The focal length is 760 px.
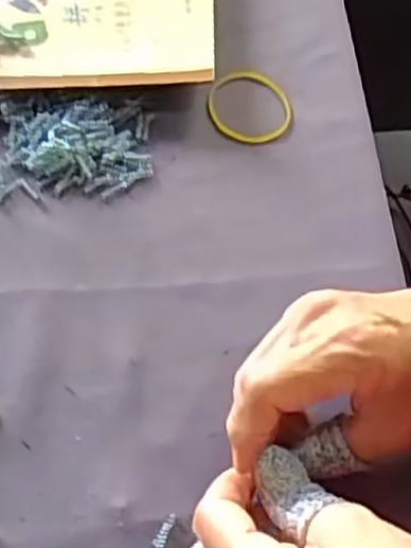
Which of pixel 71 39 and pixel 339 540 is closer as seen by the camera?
pixel 339 540

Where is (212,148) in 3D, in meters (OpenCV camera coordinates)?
(0.004, -0.067, 0.423)

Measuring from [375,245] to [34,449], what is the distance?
197 millimetres

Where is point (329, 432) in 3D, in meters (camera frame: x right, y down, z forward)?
(0.051, 0.065, 0.305)

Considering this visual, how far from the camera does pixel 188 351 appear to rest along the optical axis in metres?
0.366

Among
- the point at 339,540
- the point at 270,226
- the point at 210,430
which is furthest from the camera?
the point at 270,226

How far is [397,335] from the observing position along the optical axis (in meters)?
0.288

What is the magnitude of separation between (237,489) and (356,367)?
0.068m

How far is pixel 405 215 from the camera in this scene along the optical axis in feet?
3.490

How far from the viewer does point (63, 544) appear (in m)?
0.315

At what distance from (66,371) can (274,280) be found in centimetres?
11.3

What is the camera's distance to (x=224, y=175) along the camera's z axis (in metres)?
0.416

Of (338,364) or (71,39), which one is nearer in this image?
(338,364)

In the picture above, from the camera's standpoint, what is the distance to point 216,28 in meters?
0.453

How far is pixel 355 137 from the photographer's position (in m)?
0.425

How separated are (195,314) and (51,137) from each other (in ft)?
0.411

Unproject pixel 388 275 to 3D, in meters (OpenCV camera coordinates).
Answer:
(0.092, 0.001, 0.387)

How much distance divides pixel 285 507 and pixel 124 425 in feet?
0.304

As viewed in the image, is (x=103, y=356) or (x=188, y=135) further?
(x=188, y=135)

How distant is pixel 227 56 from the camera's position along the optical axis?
0.447m

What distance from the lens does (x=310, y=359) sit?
0.278 metres

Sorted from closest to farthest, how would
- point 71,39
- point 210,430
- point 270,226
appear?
point 210,430 < point 270,226 < point 71,39
